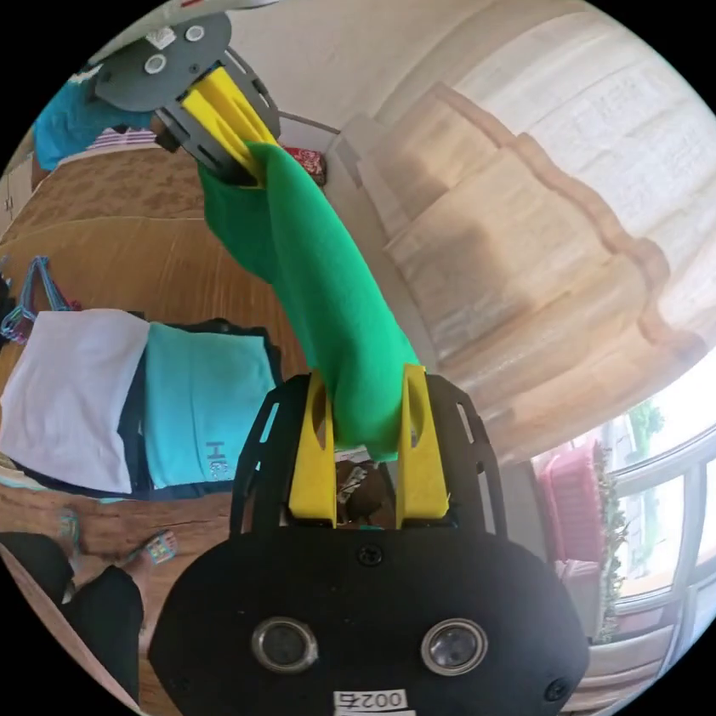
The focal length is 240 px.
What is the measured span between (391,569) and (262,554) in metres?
0.03

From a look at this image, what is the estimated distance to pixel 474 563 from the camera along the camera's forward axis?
0.124 feet

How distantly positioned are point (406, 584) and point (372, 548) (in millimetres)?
12

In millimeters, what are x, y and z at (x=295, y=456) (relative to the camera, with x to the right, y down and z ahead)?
(-21, 31, 72)

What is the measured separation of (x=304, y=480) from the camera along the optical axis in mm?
65

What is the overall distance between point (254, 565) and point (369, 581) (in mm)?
26

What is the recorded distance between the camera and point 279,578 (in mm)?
37

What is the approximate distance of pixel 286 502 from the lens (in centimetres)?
6.0

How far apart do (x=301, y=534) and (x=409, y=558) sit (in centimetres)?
2.6

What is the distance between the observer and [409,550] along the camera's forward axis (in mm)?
43

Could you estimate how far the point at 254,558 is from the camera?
4.1 cm

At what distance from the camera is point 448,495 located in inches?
2.35

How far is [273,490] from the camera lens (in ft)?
0.20

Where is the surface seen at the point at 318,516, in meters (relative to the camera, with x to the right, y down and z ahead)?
(-0.012, 0.044, 0.057)

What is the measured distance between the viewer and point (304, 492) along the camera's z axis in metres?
0.06

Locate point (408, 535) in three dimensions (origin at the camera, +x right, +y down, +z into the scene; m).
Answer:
(0.011, 0.041, 0.046)
